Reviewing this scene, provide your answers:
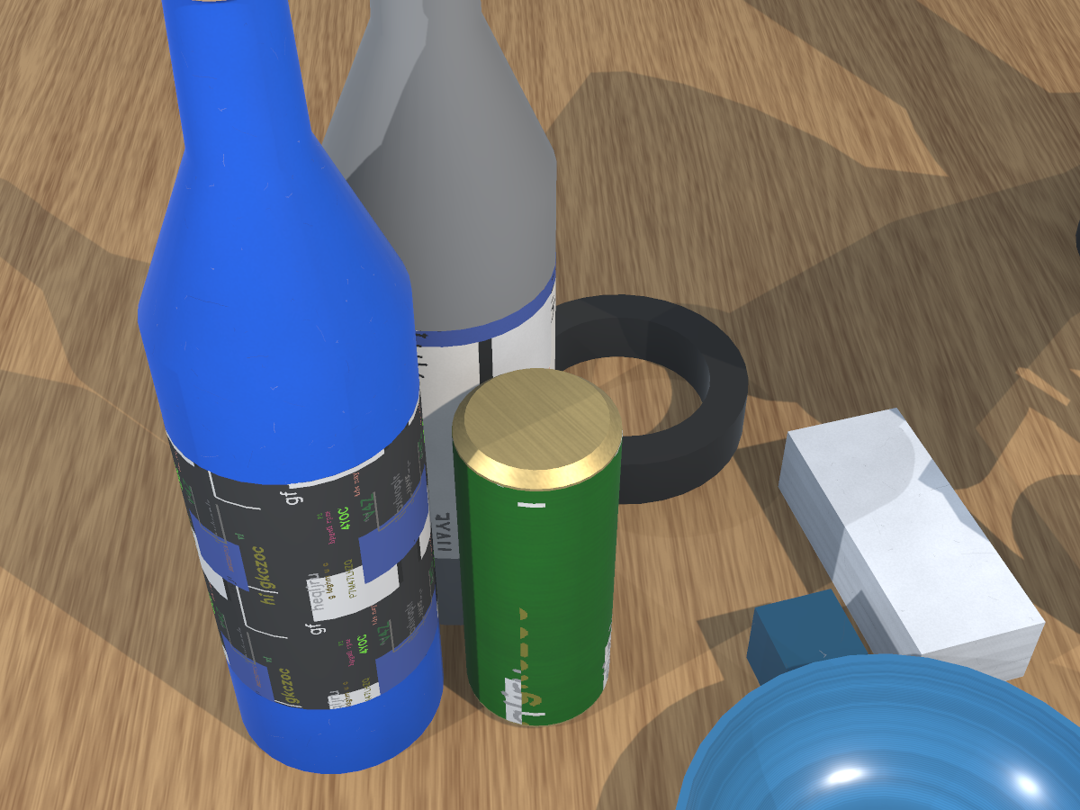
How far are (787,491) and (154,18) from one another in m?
0.54

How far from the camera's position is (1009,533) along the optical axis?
22.57 inches

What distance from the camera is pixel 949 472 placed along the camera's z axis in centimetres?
59.8

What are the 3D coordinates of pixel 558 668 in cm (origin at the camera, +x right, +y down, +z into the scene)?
(0.6, 9.0, 47.9)

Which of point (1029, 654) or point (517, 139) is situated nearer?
point (517, 139)

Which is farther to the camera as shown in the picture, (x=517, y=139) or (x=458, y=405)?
(x=458, y=405)

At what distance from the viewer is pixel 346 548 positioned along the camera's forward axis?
414 millimetres

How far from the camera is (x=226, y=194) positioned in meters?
0.35

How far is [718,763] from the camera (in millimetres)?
461

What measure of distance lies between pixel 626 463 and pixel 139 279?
0.28 m

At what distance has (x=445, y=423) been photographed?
463 millimetres

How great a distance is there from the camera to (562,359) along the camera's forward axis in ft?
2.10

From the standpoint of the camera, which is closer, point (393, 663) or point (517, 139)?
point (517, 139)

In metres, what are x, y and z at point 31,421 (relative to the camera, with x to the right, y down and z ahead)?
(-0.226, 0.007, 0.621)

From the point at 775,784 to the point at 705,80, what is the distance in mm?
477

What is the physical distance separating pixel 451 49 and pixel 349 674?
20.1cm

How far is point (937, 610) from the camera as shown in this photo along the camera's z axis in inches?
19.81
